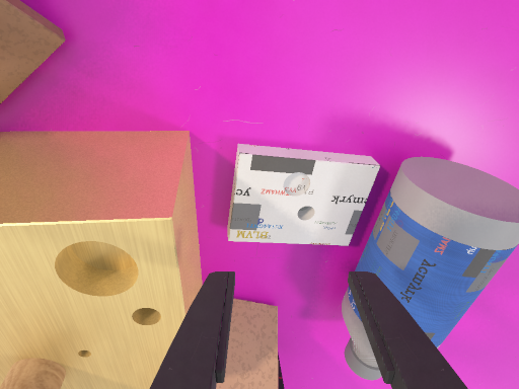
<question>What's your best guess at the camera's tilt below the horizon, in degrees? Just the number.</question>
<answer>57</answer>
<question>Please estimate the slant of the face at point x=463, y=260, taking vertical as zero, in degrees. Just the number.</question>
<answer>71</answer>
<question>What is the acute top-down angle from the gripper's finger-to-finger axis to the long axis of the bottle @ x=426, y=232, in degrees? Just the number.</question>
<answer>81</answer>
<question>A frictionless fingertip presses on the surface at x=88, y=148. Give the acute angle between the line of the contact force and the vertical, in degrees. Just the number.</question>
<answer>90</answer>
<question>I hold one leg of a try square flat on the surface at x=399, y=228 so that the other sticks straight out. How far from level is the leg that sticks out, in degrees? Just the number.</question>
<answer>14</answer>
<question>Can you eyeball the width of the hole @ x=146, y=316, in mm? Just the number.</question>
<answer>10</answer>
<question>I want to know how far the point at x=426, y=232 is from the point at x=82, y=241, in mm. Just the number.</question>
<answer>138</answer>
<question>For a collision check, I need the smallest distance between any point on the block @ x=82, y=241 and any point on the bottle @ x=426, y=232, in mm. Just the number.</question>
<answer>92</answer>
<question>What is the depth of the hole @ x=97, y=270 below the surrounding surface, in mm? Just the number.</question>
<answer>12</answer>
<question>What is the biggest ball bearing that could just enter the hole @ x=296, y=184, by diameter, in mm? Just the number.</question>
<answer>14</answer>
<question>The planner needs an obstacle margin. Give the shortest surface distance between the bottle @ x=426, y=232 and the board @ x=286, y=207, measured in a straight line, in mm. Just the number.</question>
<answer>9</answer>
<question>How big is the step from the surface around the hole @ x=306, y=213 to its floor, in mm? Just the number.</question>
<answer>9</answer>
